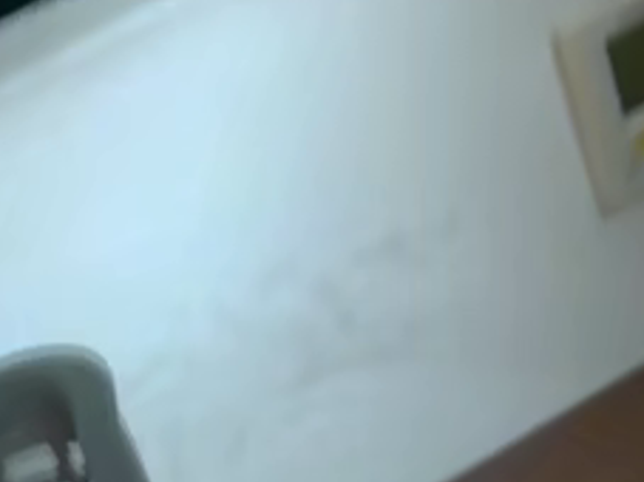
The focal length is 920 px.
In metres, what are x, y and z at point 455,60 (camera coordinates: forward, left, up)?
(0.542, -0.077, 0.103)

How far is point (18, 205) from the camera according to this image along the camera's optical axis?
0.492m

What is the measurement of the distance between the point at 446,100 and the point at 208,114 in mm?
141

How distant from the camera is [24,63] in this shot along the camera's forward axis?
1.578ft

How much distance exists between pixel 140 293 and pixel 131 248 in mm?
28

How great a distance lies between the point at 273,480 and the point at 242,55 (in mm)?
273

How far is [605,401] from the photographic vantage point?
64.8 cm

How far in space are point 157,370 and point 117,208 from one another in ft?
0.333

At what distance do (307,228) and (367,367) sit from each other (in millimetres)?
106

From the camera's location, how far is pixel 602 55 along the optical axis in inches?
22.10

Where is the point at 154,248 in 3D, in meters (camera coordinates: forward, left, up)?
(0.522, 0.094, -0.005)

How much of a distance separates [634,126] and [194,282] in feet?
0.960

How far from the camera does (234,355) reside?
1.832ft

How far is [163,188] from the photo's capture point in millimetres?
513

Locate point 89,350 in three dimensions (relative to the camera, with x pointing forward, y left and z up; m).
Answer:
(0.528, 0.133, -0.063)

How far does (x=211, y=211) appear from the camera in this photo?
526 mm

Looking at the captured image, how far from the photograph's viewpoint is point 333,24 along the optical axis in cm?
51.4

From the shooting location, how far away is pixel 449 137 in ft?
1.826
